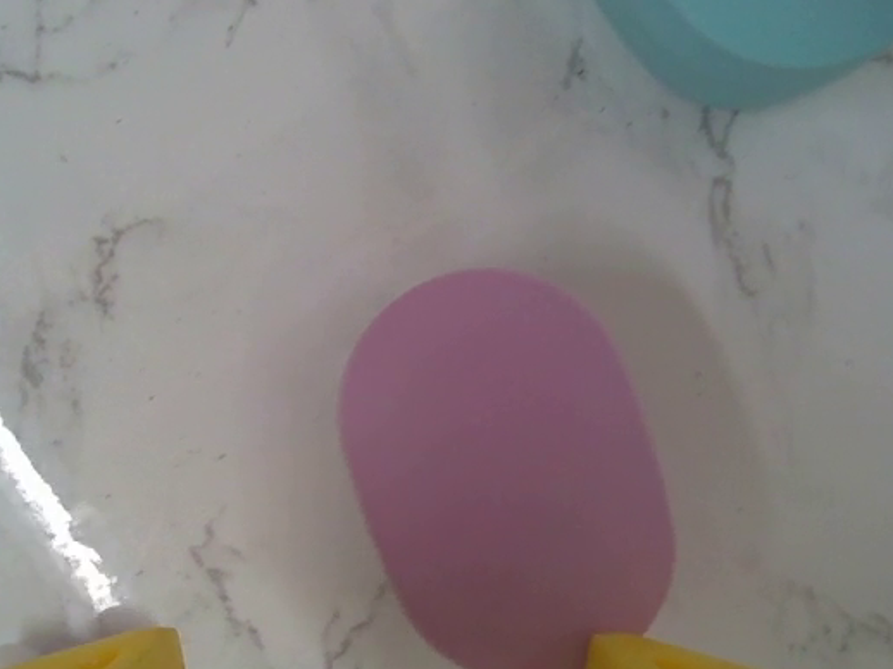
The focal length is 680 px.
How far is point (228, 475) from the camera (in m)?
0.121
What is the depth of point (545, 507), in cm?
9.1
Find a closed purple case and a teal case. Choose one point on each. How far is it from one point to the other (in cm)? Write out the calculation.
Closed purple case: at (505, 475), depth ≈ 9.1 cm
Teal case: at (761, 42), depth ≈ 8.5 cm
Offset in the image plane ≈ 6.4 cm
Depth offset = 9.1 - 8.5 = 0.6 cm
Distance = sqrt(offset in the image plane^2 + depth offset^2) = sqrt(6.4^2 + 0.6^2) = 6.4 cm
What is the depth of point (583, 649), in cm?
9.3
